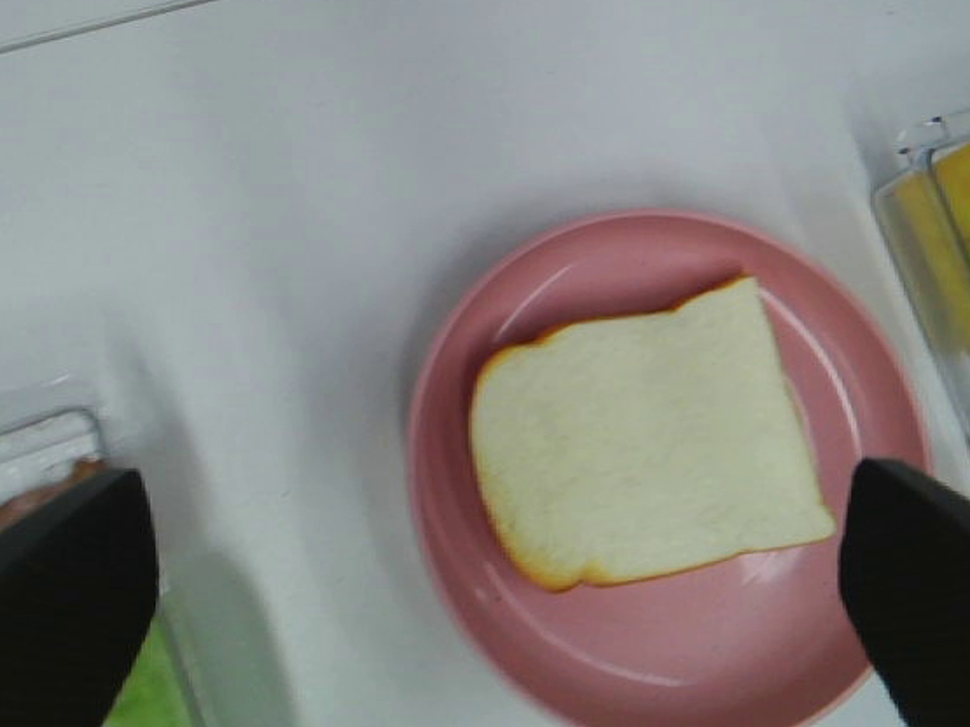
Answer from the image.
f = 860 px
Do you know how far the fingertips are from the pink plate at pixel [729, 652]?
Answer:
11 in
